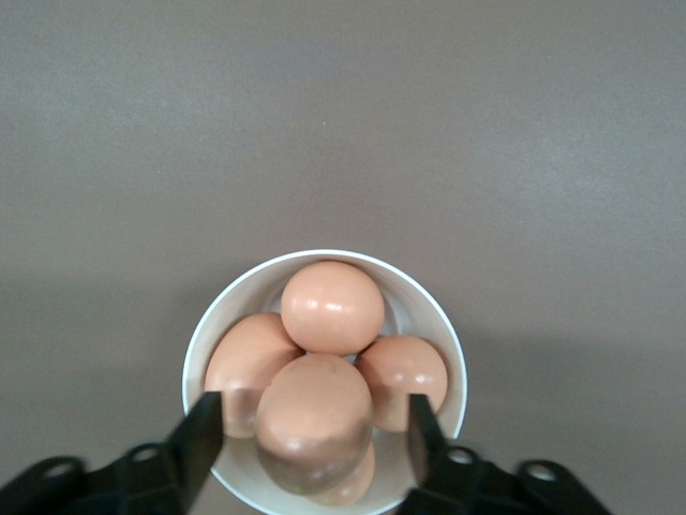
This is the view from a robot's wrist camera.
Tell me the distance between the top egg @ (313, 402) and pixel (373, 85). 15.4cm
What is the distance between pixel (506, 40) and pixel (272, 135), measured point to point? 12.8cm
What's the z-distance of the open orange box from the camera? not in the image
